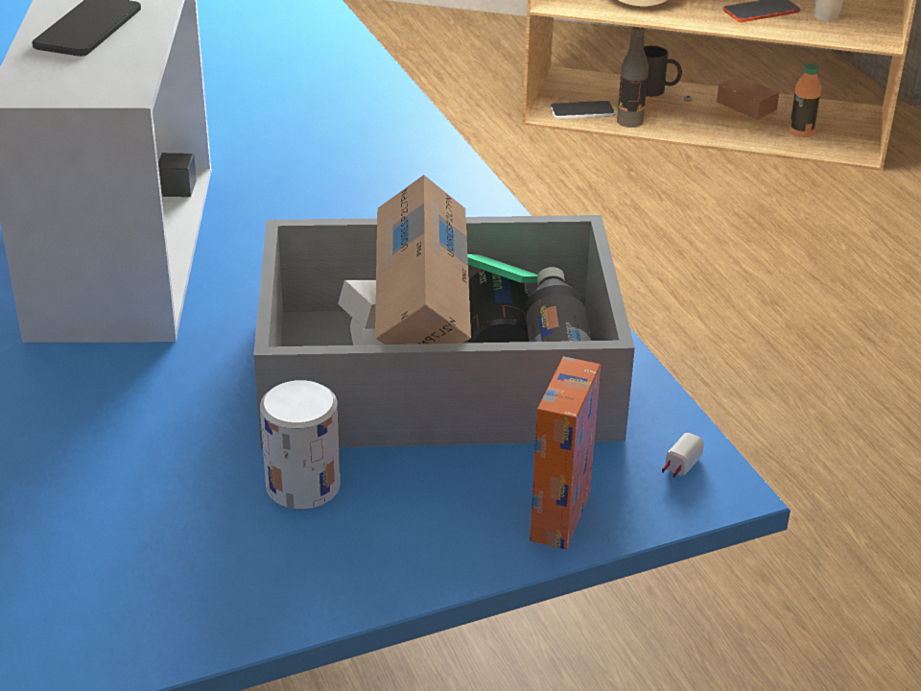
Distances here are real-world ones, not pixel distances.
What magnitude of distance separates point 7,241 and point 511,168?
1794mm

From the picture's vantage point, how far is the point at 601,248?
67.17 inches

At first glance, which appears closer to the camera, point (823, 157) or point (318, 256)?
point (318, 256)

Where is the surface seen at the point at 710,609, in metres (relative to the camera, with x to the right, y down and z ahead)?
(0.366, 0.388, 2.272)

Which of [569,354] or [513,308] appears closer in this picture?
[569,354]

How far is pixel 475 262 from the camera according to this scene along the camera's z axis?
1675mm

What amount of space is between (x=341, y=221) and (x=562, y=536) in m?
0.48

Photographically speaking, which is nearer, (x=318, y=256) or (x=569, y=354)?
(x=569, y=354)

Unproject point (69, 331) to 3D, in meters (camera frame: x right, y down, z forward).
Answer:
(-0.440, -0.016, 1.743)

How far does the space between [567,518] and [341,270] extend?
1.519 feet

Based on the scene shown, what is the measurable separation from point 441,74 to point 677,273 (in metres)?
0.98

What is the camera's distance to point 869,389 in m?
2.72

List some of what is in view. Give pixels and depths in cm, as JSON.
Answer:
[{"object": "charger", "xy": [684, 454], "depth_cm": 156.4}, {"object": "box", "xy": [422, 268], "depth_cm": 156.5}]

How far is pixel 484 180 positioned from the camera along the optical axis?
6.778 feet

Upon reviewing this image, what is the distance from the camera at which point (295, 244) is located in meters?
1.75

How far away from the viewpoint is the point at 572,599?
228.5cm

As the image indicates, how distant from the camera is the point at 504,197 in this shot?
2.03 m

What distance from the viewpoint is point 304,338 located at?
5.773ft
